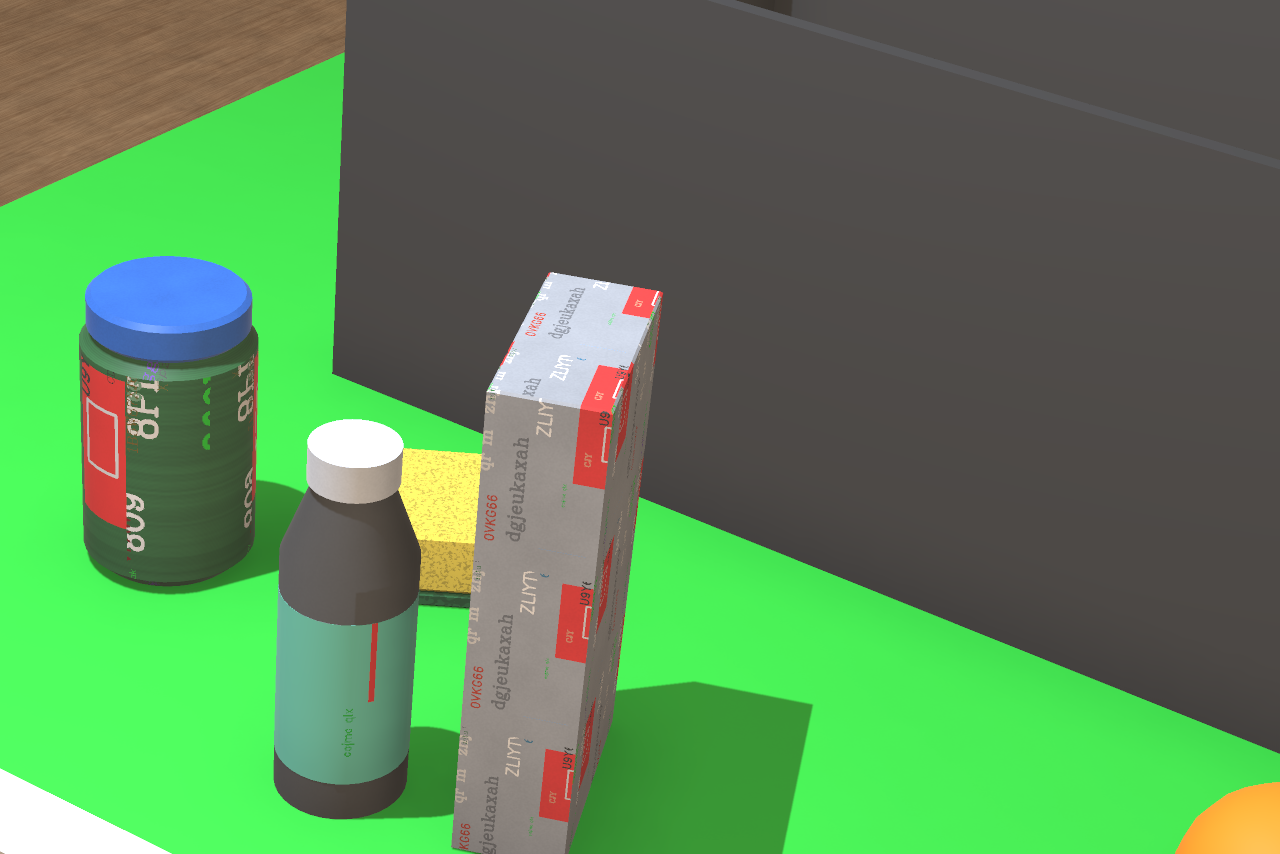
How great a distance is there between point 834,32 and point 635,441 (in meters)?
0.192

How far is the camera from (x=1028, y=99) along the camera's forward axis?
2.620ft

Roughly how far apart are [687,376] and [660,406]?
0.021 meters

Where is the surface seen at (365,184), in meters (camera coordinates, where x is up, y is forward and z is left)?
(0.103, 0.971, 0.117)

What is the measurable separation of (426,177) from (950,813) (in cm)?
34.7

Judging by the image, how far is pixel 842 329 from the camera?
0.876 m

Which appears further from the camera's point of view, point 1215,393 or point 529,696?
point 1215,393

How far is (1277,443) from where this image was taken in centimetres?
80.1

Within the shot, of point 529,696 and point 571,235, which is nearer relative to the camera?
point 529,696

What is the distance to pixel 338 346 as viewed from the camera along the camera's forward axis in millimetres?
1017

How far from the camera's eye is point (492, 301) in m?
0.960

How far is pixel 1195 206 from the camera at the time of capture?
782 millimetres

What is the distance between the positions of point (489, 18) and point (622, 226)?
98mm

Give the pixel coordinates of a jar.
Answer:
[168,420]

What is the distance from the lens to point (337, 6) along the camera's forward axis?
3.977 metres

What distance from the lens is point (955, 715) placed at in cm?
84.9

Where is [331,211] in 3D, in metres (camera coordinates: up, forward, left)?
(0.111, 1.172, 0.158)
